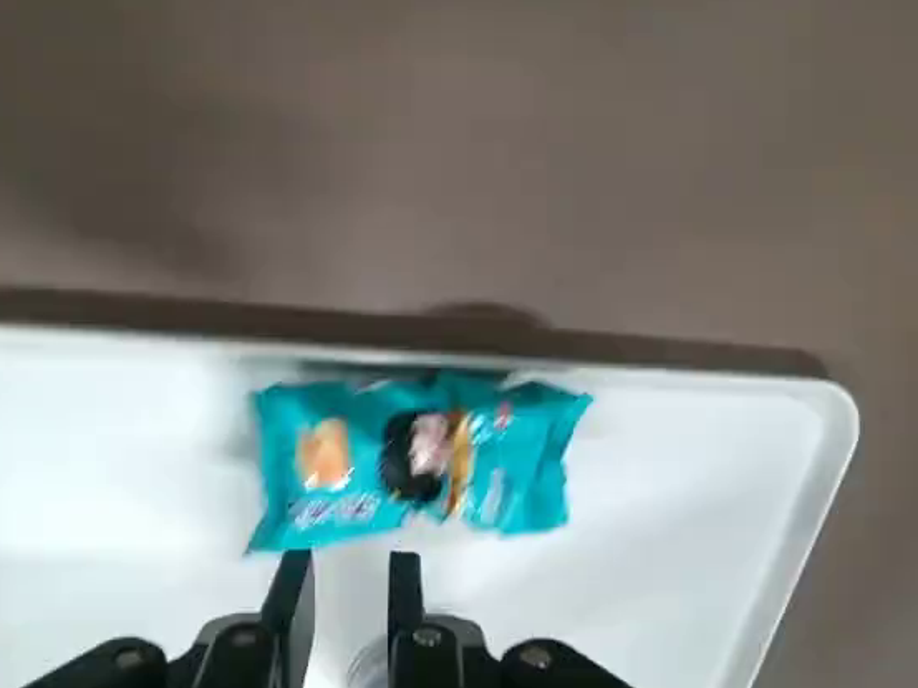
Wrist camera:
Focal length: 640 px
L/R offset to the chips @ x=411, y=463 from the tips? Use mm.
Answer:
right: 15 mm
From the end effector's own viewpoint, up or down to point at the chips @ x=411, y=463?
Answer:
up
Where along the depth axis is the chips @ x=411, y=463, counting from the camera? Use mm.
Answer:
208 mm
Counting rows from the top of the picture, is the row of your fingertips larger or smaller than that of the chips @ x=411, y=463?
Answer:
larger
